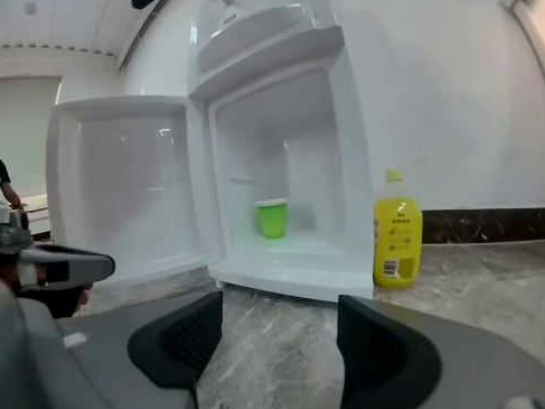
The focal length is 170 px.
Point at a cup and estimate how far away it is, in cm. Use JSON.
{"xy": [272, 219], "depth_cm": 35.5}
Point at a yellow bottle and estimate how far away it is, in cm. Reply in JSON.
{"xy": [397, 235], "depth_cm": 23.5}
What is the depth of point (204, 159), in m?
0.31
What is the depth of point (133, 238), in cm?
25.7
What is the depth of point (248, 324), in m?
0.22
